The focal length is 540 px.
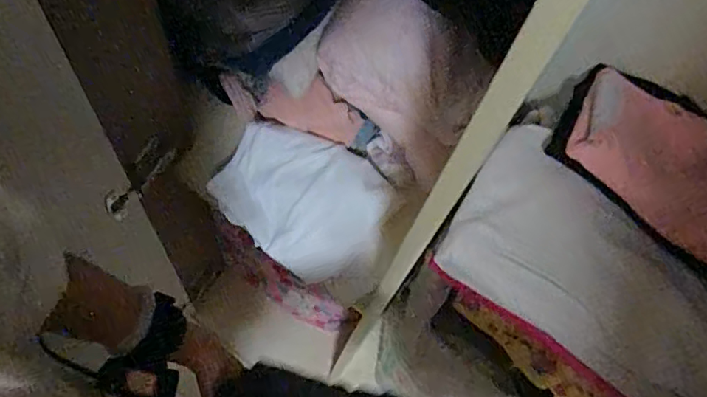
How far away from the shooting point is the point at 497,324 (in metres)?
0.74

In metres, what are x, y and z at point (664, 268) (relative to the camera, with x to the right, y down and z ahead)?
(0.398, 0.090, 0.733)

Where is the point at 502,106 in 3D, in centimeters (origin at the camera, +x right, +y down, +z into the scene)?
(8.4, -5.2, 31.5)

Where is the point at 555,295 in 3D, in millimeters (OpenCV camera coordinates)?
(258, 125, 721)

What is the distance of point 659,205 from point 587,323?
18.1cm

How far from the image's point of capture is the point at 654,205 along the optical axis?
2.407 ft

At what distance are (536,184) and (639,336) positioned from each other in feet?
0.75

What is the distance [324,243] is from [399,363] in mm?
265

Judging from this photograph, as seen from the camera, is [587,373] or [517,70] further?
[587,373]

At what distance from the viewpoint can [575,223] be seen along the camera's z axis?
0.72 meters

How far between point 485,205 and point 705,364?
32.8 centimetres

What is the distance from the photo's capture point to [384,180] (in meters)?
0.75

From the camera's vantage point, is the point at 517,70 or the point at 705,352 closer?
the point at 517,70

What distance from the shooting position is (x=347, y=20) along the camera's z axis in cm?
61.6

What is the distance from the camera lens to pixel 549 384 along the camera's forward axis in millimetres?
740

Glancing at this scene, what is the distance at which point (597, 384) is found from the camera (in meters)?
0.72

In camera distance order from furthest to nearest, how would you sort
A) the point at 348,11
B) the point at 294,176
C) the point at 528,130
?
the point at 528,130, the point at 294,176, the point at 348,11

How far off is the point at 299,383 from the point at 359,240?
227 millimetres

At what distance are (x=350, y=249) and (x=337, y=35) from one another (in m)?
0.26

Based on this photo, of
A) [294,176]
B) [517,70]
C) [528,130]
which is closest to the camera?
[517,70]

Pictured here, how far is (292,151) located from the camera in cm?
70.4

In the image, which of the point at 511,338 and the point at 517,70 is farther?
the point at 511,338

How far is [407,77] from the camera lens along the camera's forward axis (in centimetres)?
63.3
